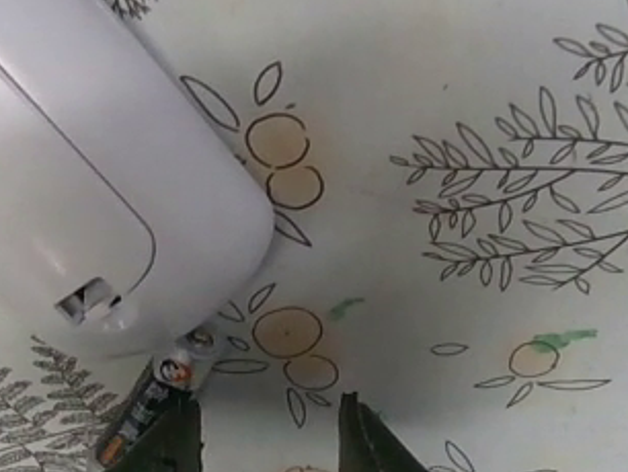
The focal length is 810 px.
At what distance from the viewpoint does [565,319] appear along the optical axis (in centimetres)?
13.5

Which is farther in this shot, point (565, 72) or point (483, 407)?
point (483, 407)

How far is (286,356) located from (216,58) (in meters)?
0.055

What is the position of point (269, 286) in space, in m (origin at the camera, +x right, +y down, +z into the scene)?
(-0.008, 0.009, 0.137)

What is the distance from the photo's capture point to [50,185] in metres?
0.105

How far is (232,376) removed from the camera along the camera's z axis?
0.149m

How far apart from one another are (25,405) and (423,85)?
0.102 metres

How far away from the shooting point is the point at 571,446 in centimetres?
14.9

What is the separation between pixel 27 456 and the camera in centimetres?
16.8

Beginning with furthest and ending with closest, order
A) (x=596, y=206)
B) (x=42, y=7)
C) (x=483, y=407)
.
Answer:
(x=483, y=407) → (x=596, y=206) → (x=42, y=7)

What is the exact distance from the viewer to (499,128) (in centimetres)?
11.9

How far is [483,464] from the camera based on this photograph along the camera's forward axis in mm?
154

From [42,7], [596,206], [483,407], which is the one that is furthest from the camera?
[483,407]

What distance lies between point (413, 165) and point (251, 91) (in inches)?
1.04

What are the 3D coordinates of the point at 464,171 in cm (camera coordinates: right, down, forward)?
(2.2, -0.9, 12.3)

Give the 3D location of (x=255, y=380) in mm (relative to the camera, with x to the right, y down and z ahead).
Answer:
(-11, 27, 149)

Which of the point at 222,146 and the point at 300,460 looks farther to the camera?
the point at 300,460

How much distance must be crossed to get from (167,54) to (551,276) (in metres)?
0.068

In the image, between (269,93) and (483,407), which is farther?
(483,407)

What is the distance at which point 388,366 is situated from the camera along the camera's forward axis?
0.473 feet

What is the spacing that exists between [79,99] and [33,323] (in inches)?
1.42

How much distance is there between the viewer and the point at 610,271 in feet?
0.424

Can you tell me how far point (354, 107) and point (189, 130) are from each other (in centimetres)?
2.4
